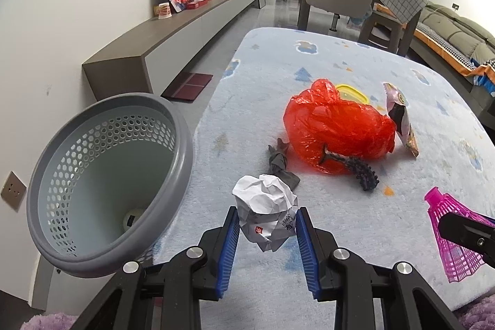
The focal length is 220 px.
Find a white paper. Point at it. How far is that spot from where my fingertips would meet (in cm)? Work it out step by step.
Where the fingertips would meet: pixel (267, 214), depth ≈ 13.1 cm
White paper: pixel (266, 205), depth ≈ 10.2 cm
Ahead = object depth - fingertip depth = 10.2 - 13.1 = -2.9 cm
Right of the fingertips ≈ 0.0 cm
Down from the fingertips ≈ -1.3 cm
Straight-line distance = sqrt(ahead^2 + right^2 + down^2) = sqrt((-2.9)^2 + 0.0^2 + (-1.3)^2) = 3.2 cm
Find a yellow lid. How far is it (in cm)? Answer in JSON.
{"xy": [348, 92], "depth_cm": 32.5}
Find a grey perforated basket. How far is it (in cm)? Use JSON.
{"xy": [123, 156], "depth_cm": 32.8}
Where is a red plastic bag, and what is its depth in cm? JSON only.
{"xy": [317, 117], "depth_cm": 22.6}
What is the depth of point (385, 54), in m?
0.54
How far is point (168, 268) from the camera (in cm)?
6.6
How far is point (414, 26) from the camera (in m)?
0.96
